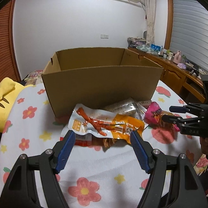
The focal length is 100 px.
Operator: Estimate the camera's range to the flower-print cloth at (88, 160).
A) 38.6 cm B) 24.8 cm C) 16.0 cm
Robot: C
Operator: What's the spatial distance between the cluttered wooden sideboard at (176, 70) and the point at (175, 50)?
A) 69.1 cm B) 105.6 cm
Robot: A
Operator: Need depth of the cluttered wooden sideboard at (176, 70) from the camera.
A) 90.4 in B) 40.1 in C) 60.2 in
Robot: B
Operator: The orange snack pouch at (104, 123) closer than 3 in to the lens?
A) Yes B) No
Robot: B
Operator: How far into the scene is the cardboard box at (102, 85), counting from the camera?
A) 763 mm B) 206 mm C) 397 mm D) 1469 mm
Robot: B
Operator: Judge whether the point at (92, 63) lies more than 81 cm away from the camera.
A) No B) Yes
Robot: A
